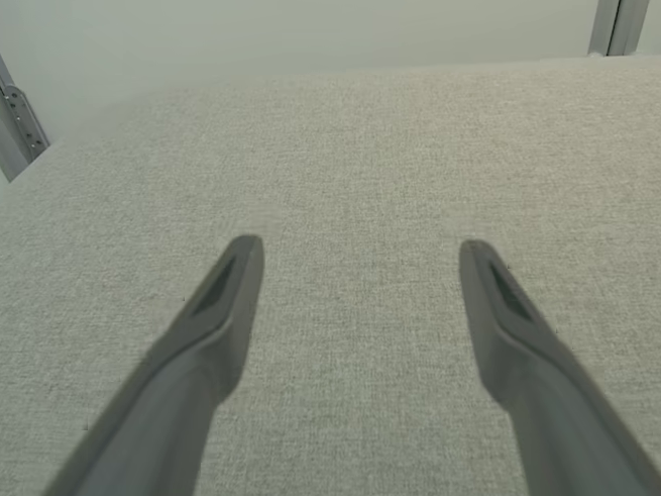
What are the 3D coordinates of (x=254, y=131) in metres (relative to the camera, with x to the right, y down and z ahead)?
(-0.054, -0.084, 0.355)

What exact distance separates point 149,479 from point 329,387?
137 mm

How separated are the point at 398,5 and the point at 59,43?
551 mm

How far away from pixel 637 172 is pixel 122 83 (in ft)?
2.659

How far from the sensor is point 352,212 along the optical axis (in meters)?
0.268

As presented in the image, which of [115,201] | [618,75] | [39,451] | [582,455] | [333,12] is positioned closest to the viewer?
[582,455]

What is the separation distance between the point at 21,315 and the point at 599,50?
0.828m

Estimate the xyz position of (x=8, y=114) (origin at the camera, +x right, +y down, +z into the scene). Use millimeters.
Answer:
(-521, -216, 796)

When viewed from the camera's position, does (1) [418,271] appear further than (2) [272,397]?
Yes

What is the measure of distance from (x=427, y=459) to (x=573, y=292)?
0.322 feet

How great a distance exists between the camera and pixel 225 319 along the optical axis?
8.3 cm

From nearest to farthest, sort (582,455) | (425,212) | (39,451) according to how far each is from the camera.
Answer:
1. (582,455)
2. (39,451)
3. (425,212)

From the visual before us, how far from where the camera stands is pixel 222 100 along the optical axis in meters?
0.415

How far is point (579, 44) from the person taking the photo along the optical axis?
740 mm

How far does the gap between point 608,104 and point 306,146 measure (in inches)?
8.27

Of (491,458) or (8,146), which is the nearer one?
(491,458)

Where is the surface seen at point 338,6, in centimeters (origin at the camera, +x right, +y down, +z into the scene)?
(1.2, -36.5, 73.3)

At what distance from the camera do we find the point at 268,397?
0.644 ft

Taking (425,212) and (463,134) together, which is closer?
(425,212)

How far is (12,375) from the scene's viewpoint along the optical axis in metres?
0.221

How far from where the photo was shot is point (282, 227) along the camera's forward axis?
267 millimetres

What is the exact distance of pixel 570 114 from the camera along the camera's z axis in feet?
1.061

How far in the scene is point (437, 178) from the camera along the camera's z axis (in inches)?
11.09
